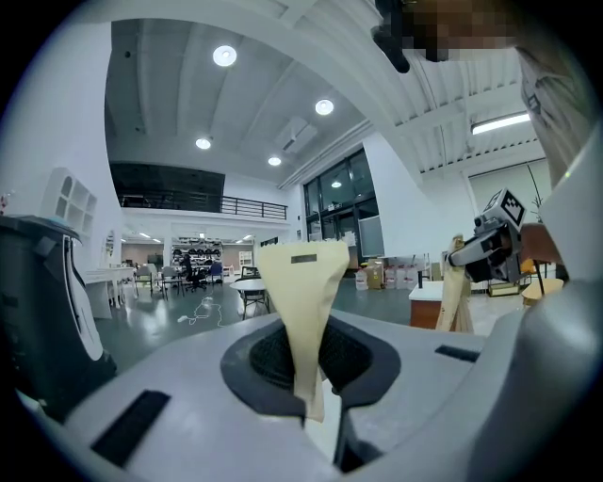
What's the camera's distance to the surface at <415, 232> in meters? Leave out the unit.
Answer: 2.99
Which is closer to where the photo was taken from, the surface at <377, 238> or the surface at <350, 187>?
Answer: surface at <377, 238>
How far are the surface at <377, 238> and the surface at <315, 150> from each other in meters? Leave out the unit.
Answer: 4.46
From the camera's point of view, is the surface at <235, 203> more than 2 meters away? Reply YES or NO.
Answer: YES
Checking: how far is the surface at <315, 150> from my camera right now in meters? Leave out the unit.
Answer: 5.56
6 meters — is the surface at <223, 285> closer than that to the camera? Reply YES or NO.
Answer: YES
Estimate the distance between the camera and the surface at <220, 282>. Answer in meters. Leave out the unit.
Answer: 5.05
